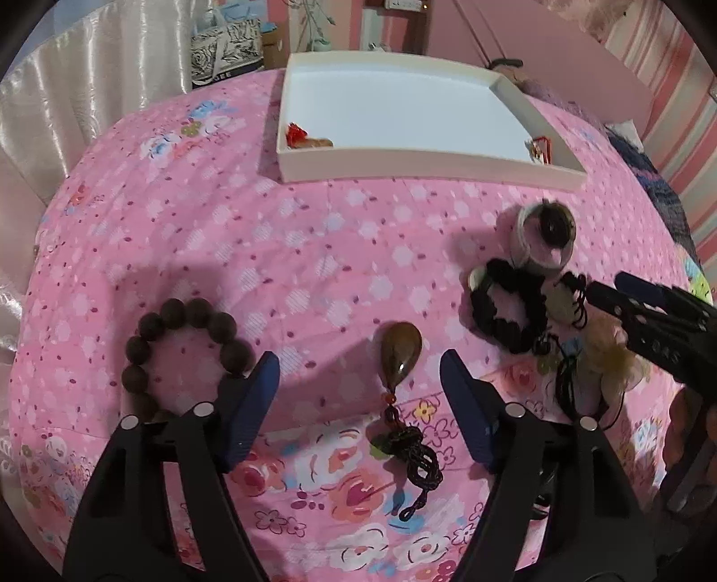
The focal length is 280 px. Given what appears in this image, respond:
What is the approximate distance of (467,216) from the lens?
0.688 ft

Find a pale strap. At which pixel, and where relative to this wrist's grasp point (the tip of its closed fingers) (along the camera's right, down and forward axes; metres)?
(545, 237), offset (0.171, -0.079, 0.078)

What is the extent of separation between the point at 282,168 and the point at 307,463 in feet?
0.657

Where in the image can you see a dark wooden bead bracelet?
(179, 345)

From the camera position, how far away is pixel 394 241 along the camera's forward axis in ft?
0.633

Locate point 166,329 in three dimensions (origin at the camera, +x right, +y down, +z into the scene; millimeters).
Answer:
(-129, 29, 152)

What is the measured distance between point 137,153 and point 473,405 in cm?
36.9

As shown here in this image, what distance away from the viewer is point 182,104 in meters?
0.263

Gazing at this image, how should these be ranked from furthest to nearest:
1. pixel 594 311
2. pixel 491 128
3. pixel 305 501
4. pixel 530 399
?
1. pixel 491 128
2. pixel 594 311
3. pixel 530 399
4. pixel 305 501

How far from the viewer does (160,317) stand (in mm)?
145

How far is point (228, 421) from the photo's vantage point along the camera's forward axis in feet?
0.220

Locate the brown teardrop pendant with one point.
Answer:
[399,354]

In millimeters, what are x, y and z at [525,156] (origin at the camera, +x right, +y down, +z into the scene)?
(199, -154, 259)

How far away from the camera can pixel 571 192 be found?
245 millimetres

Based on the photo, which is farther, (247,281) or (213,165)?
(213,165)

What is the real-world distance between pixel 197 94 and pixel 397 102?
0.920 feet

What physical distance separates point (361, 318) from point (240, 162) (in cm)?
17.6

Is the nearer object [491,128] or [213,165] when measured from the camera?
[213,165]

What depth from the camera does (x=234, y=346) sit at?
0.143 m

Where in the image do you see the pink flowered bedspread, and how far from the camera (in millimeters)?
(314, 251), 185 millimeters

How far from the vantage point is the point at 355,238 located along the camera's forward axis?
0.191 m

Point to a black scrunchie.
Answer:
(507, 314)
